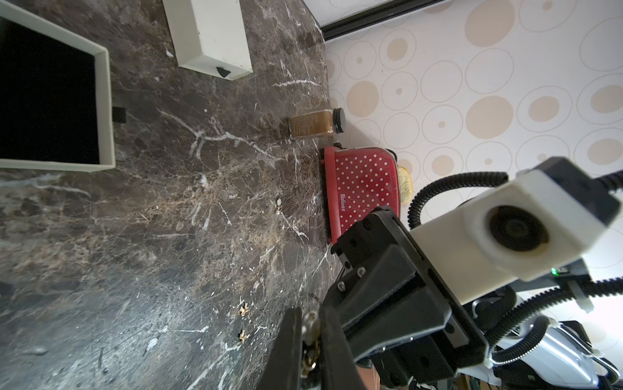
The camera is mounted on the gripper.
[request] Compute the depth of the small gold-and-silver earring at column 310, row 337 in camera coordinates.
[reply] 89 millimeters
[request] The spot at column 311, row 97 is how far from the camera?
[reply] 547 millimeters
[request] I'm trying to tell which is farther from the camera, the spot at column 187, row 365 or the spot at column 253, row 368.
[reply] The spot at column 253, row 368
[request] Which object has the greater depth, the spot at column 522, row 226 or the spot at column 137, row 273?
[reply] The spot at column 137, row 273
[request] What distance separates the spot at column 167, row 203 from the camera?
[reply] 208 millimeters
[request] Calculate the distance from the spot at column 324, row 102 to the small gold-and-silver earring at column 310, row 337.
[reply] 638 millimeters
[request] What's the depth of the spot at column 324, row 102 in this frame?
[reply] 644 millimeters
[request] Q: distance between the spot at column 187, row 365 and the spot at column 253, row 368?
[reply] 126 millimeters
